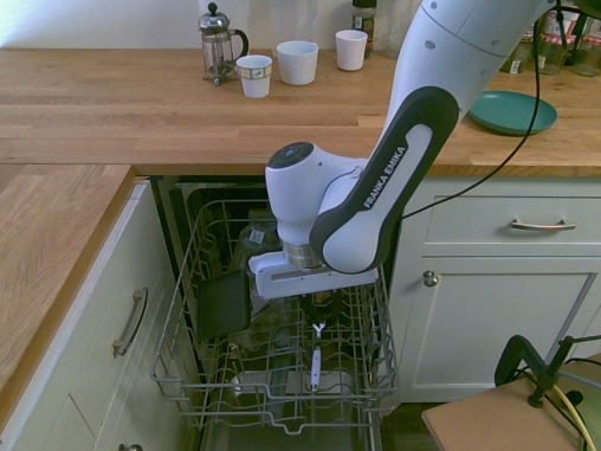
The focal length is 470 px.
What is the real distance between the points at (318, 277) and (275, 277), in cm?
7.0
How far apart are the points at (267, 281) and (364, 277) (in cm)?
15.6
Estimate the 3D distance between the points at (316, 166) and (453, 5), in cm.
25.6
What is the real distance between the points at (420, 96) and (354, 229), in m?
0.167
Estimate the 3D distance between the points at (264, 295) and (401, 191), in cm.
34.1
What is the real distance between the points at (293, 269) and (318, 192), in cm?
15.5
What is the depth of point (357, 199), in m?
0.544
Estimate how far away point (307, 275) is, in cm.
75.5
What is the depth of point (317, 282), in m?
0.763
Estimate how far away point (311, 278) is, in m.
0.758
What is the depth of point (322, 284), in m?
0.766
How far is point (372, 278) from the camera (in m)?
0.758
